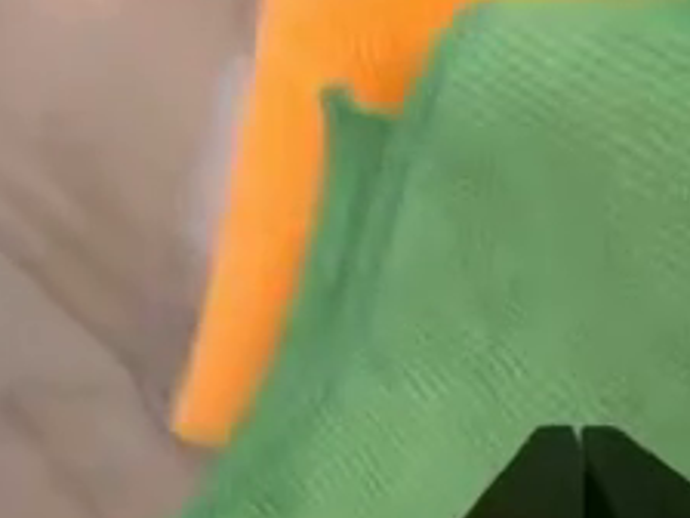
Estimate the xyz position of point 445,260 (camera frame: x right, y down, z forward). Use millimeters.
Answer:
(16, 0, 156)

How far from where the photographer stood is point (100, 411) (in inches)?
11.46

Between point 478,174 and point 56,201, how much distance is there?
18.1 centimetres

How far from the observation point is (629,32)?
14.1cm

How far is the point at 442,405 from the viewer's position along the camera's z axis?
0.157 metres

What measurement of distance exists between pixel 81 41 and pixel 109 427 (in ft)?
0.358

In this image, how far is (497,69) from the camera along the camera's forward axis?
149 millimetres

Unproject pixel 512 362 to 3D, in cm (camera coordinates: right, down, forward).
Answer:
(2.6, 1.6, 15.3)

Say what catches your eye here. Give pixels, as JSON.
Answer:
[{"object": "orange towel", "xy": [414, 13]}]

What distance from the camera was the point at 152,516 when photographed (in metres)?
0.280

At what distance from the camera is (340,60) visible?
185 mm

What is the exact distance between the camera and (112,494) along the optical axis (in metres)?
0.287

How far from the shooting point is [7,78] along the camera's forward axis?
314 millimetres
